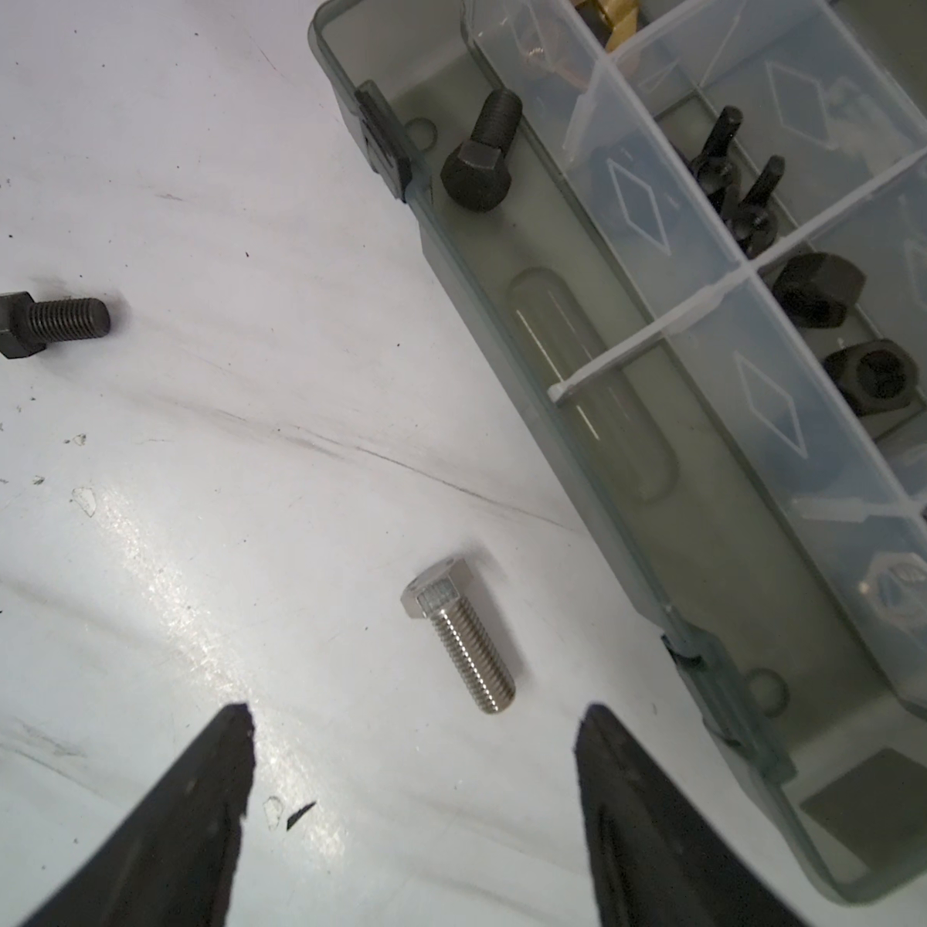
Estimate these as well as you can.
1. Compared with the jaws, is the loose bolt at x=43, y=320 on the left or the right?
Left
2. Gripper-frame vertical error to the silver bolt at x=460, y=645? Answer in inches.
2.0 in down
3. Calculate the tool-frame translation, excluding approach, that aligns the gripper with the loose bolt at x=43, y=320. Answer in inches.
6.0 in left; 1.5 in up
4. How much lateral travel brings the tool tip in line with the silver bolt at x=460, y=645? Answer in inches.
0.6 in right
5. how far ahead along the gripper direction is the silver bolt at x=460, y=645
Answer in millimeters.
72 mm
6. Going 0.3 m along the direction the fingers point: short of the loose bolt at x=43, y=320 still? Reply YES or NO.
NO
